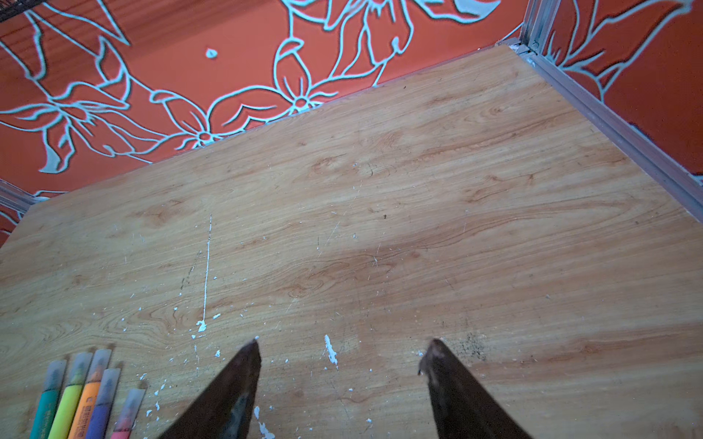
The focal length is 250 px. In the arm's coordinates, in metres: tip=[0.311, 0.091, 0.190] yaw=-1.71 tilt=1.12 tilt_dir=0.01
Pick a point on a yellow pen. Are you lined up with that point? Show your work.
Yellow pen: pixel (79, 371)
Spot straight below the gripper: (396, 381)
Gap right in the picture ≈ -0.402 m
Gap up in the picture ≈ 0.018 m
Picture right, in the arm's axes = (cos(yaw), sin(yaw)) = (cos(-1.71), sin(-1.71)) = (-0.139, -0.990)
Picture up, in the arm's axes = (-sin(yaw), cos(yaw)) = (0.990, -0.139)
Move = gap right · picture right + gap up · picture up = -0.402 · (-0.139, -0.990) + 0.018 · (0.990, -0.139) = (0.074, 0.395) m
Goal = tip + move = (0.311, 0.091) + (0.074, 0.395) = (0.385, 0.486) m
Distance to move = √(0.074² + 0.395²) = 0.402 m
Lined up (within 0.02 m)? 0.402 ≥ 0.02, so no
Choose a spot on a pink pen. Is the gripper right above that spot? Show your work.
Pink pen: pixel (128, 415)
Spot straight below the gripper: (396, 381)
Gap right in the picture ≈ -0.295 m
Gap up in the picture ≈ -0.024 m
Picture right, in the arm's axes = (cos(yaw), sin(yaw)) = (cos(-1.71), sin(-1.71)) = (-0.139, -0.990)
Picture up, in the arm's axes = (-sin(yaw), cos(yaw)) = (0.990, -0.139)
Move = gap right · picture right + gap up · picture up = -0.295 · (-0.139, -0.990) + (-0.024) · (0.990, -0.139) = (0.017, 0.295) m
Goal = tip + move = (0.311, 0.091) + (0.017, 0.295) = (0.328, 0.386) m
Distance to move = √(0.017² + 0.295²) = 0.295 m
Lined up (within 0.02 m)? 0.295 ≥ 0.02, so no
